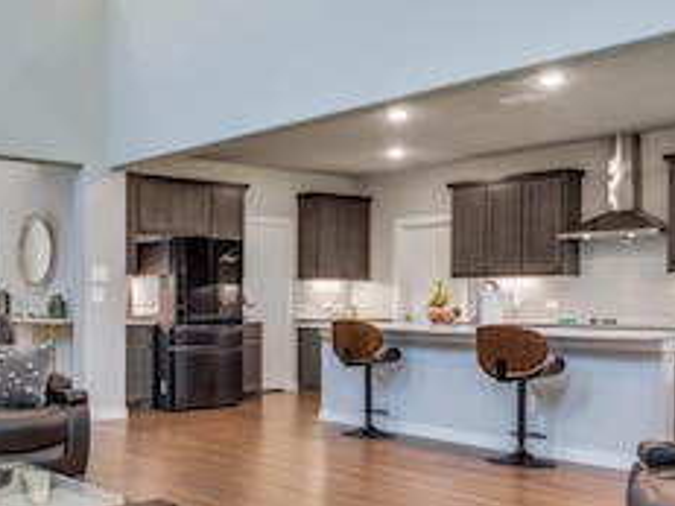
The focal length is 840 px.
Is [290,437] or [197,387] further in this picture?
[197,387]

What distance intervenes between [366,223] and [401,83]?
16.9 ft

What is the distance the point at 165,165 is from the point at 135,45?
1.44m

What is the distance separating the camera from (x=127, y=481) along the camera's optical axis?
15.8 ft

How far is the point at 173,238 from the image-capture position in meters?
8.19

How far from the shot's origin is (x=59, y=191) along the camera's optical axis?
24.8 feet

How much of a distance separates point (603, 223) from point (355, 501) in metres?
4.52

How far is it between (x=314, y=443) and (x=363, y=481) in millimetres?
1305

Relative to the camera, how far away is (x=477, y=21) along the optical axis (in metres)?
5.06

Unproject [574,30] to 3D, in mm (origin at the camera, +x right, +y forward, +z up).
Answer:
(1103, 4721, 1088)

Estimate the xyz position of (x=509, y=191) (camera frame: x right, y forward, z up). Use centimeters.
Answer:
(157, 897, 57)

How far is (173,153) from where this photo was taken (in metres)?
6.96

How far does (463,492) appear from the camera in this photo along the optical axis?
4.96 metres

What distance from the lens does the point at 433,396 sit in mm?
6744

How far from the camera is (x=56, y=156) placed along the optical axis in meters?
7.09

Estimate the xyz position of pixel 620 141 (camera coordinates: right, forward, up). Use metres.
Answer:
(2.35, 8.34, 0.94)

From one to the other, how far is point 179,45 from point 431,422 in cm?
358

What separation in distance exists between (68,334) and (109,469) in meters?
2.51

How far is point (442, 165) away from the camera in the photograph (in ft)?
31.9
